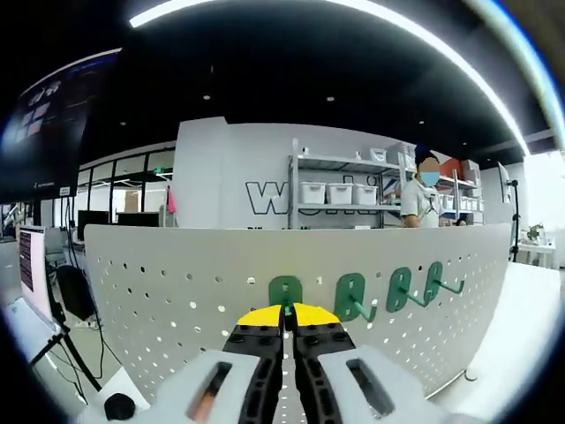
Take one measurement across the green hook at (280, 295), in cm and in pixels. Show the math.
True size ≈ 2.5 cm
Endpoints: (268, 295), (301, 295)
Size in pixels = 301 - 268 = 33 px
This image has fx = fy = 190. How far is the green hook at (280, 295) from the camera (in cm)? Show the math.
Distance = focal length * true size / size in pixels = 190 * 2.5 / 33 = 14.4 cm
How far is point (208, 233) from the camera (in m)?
0.130
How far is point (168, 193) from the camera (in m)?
2.177
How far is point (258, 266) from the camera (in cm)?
13.2
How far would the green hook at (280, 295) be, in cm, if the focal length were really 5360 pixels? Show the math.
Distance = focal length * true size / size in pixels = 5360 * 2.5 / 33 = 406.1 cm
